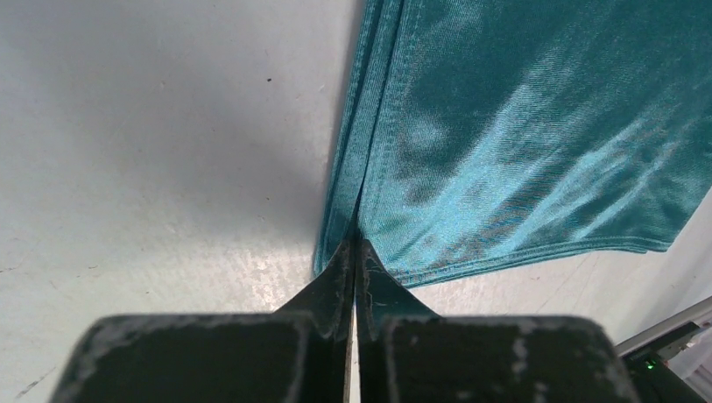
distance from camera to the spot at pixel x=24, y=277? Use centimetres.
10.8cm
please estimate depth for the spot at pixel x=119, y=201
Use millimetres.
106mm
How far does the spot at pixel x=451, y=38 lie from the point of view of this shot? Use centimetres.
11.6cm
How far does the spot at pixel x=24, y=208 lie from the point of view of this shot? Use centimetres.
9.8cm
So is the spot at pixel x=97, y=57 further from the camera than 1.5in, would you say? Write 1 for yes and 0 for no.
1
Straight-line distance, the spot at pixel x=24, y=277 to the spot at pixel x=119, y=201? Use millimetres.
36mm
